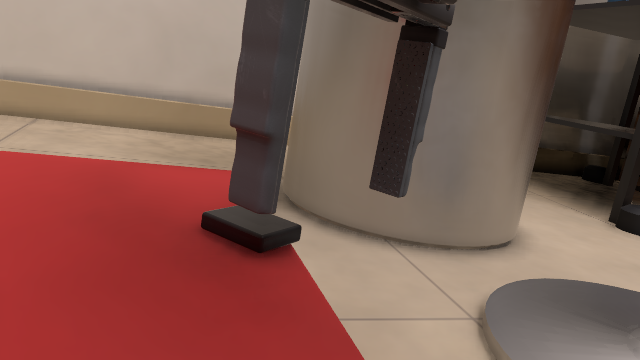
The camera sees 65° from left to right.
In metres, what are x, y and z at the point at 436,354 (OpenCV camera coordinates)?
(0.102, 0.152, 0.439)

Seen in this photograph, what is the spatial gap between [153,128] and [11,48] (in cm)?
37.0

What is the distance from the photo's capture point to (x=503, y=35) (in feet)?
2.161

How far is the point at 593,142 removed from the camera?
1772mm

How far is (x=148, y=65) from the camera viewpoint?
1296 mm

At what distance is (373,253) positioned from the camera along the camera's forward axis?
663 millimetres

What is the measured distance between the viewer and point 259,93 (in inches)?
8.63

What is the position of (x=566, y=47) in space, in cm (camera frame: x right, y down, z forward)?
(80.5, -43.3, 164.0)

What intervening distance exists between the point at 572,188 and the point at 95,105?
131.9cm

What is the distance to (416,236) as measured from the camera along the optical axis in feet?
2.336

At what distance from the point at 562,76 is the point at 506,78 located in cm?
115.0

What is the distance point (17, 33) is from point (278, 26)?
124.4 centimetres

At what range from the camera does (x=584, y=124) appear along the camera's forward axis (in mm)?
1188

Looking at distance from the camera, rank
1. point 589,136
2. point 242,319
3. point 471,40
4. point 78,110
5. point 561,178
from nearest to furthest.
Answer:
point 242,319 → point 471,40 → point 78,110 → point 561,178 → point 589,136

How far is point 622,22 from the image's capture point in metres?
1.311

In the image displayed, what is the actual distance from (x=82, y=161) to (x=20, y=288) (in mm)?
210

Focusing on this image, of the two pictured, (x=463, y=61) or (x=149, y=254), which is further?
(x=463, y=61)

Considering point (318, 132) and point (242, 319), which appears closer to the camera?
point (242, 319)

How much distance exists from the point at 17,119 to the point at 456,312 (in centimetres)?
109.1

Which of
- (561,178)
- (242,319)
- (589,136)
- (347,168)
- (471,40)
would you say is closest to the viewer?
(242,319)

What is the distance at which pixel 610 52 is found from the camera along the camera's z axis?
1.695m

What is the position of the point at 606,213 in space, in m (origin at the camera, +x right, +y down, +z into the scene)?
(0.669, 0.078, 1.172)

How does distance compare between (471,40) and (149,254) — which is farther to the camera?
(471,40)
